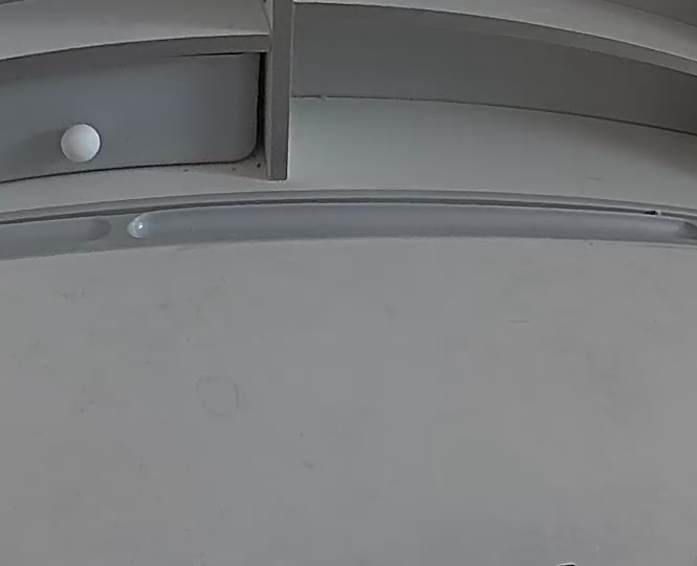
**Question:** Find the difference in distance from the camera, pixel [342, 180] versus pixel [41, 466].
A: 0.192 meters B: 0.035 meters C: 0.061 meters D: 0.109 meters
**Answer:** A

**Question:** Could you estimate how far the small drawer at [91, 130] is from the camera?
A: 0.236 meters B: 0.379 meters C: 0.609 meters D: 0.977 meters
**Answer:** B

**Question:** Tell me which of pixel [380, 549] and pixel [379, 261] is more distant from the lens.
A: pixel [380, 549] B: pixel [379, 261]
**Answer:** B

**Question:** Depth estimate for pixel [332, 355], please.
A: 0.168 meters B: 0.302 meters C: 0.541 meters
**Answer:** B

